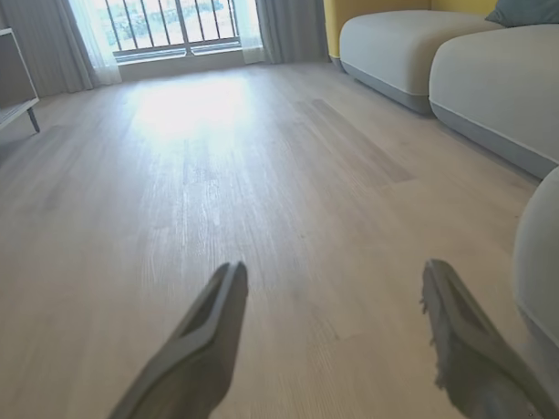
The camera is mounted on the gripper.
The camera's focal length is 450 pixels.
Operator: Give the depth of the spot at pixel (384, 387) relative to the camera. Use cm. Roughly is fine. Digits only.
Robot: 69
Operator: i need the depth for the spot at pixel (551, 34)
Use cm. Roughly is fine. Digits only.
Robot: 131
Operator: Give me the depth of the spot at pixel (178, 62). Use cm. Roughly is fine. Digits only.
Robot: 342
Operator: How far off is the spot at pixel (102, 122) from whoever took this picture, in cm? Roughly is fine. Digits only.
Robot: 249
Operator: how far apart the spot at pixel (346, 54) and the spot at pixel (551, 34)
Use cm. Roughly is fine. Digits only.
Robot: 140
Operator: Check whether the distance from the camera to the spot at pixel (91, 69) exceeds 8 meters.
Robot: nope
